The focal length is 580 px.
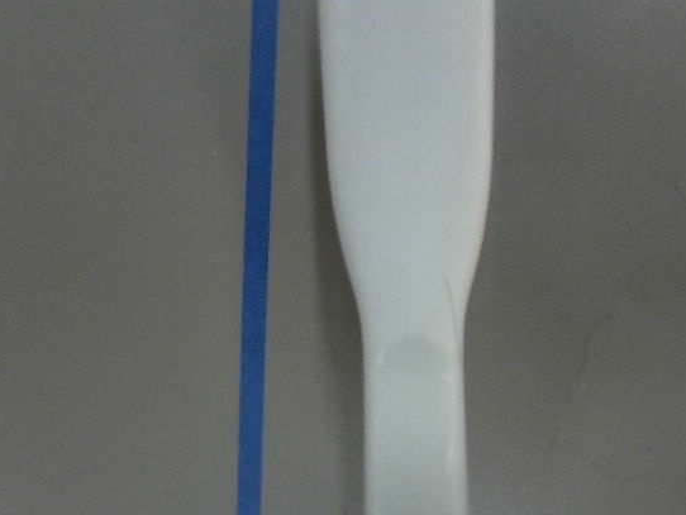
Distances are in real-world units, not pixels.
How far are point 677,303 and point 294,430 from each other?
0.509 feet

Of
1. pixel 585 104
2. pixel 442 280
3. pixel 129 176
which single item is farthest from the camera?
pixel 129 176

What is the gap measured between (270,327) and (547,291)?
4.24 inches

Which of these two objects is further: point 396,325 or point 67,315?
point 67,315

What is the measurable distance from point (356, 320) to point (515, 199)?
76 mm

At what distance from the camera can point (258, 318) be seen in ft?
0.76

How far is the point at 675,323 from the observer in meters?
0.21

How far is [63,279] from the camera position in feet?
0.79

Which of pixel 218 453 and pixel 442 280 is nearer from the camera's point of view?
pixel 442 280

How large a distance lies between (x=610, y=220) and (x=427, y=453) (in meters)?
0.11

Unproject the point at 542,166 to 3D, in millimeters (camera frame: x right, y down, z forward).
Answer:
(73, -34, 213)

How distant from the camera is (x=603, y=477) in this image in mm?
224

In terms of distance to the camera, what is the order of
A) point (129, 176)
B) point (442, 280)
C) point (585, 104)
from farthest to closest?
point (129, 176) → point (585, 104) → point (442, 280)

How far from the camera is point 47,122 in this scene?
23.4 centimetres

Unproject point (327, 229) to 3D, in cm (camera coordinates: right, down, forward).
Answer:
(-0.6, -1.1, 22.5)

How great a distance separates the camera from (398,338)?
6.58 inches

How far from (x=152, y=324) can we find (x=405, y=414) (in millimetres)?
120

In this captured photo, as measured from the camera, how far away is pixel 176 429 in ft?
0.80

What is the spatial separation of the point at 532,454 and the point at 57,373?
195 mm

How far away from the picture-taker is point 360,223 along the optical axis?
16.9cm

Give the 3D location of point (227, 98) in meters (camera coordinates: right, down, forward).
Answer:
(-0.044, -0.061, 0.224)

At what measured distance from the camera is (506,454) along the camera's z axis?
8.94 inches
